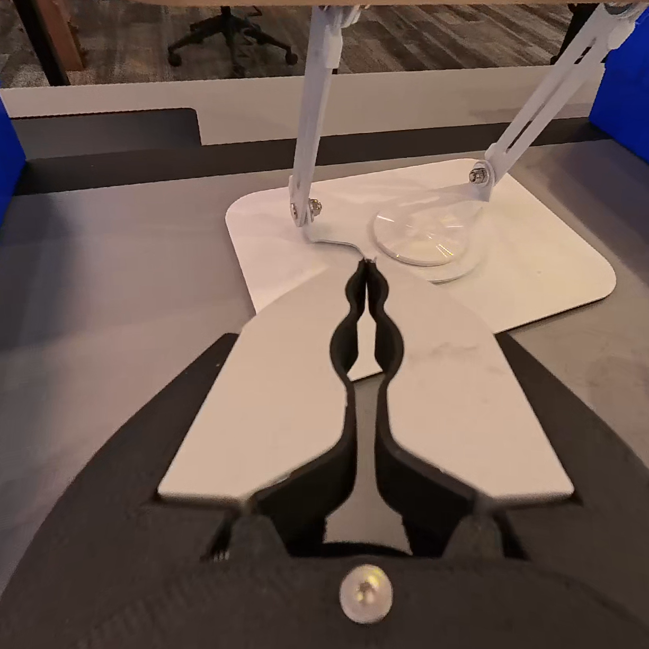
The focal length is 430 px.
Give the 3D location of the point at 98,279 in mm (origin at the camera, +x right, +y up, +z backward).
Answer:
(-125, 27, -257)

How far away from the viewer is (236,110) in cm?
39.6

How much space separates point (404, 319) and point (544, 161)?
0.340m

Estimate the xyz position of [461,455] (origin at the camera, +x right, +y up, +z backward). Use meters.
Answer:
(0.023, -0.021, -0.068)

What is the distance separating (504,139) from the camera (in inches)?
10.45

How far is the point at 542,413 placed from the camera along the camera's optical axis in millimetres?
73

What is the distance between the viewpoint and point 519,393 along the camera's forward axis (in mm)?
78

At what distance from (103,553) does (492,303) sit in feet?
0.734

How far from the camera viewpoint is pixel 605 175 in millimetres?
335

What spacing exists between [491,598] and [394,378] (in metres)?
0.041

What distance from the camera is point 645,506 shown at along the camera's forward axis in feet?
0.193

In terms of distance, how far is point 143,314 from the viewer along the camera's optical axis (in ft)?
0.791

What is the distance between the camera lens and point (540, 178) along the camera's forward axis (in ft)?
1.090

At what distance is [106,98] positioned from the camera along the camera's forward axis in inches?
15.97

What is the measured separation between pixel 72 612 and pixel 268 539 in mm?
23

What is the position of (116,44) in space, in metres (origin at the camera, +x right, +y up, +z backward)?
(-1.158, 1.611, -2.477)
